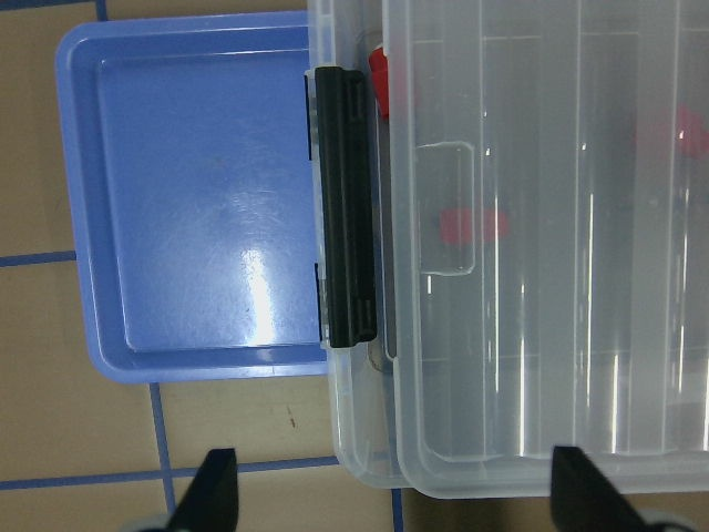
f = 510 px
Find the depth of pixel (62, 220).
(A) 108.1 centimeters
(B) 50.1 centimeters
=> B
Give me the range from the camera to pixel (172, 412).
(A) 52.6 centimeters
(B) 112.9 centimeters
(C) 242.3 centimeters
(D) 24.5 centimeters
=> A
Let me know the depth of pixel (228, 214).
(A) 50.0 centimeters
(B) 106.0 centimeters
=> A
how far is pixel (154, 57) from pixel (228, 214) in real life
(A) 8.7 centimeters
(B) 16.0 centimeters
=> B
